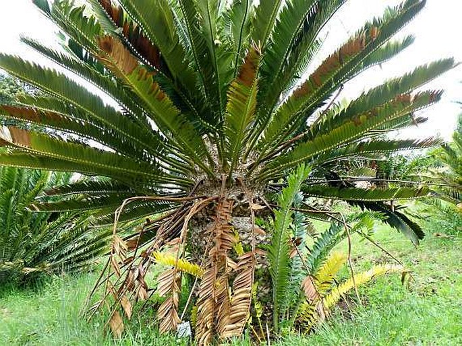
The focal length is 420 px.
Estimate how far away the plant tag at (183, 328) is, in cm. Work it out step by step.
Edges: (184, 321), (184, 337)
Actual span ≈ 9.9 cm
Span in pixels = 337 - 321 = 16 px
Distance = focal length × actual span / span in pixels = 420 × 9.9 / 16 = 259.9 cm
